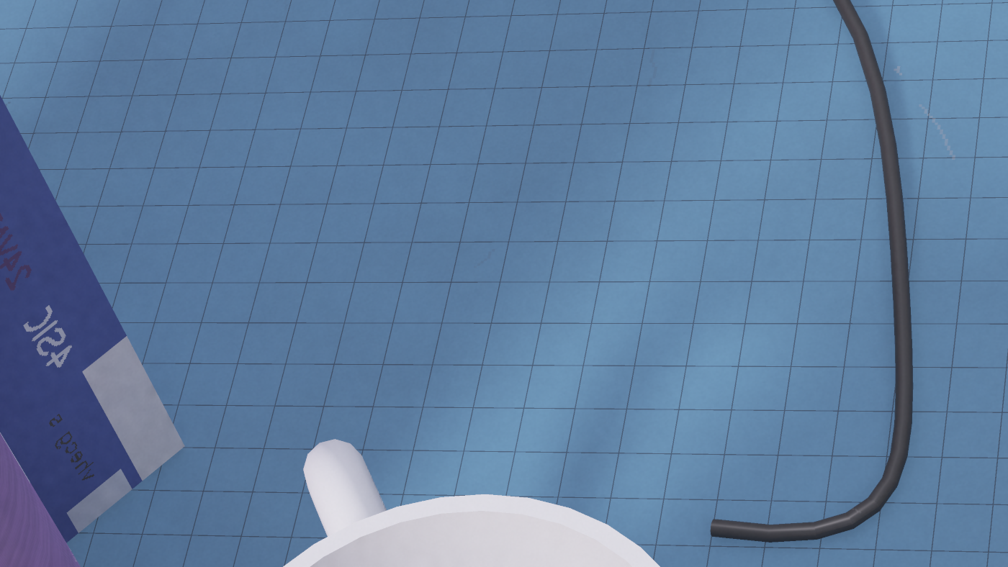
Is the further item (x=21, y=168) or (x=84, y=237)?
(x=84, y=237)

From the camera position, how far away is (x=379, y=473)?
59.6cm

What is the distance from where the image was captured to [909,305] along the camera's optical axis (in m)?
0.59

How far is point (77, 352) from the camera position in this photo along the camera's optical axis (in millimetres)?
576

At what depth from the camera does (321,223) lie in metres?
0.64

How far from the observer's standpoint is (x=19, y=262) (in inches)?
21.86

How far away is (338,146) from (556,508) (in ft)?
0.58

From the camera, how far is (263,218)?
0.64 meters

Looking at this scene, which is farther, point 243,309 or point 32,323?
point 243,309

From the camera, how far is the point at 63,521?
0.60 meters

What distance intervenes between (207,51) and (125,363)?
10.7 cm

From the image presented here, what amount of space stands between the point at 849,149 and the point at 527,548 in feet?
0.50

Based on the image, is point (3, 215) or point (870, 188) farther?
point (870, 188)

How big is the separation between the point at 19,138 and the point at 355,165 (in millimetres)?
116

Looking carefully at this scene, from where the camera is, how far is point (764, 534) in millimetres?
565

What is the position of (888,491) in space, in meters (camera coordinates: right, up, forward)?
(0.067, -0.036, 0.565)

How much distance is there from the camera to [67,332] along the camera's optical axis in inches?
22.52

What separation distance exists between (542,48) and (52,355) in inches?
5.20

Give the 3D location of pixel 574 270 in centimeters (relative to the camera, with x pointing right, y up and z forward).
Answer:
(1.3, 0.3, 61.5)

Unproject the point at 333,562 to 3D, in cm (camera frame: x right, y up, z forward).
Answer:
(-2.6, -4.2, 49.3)
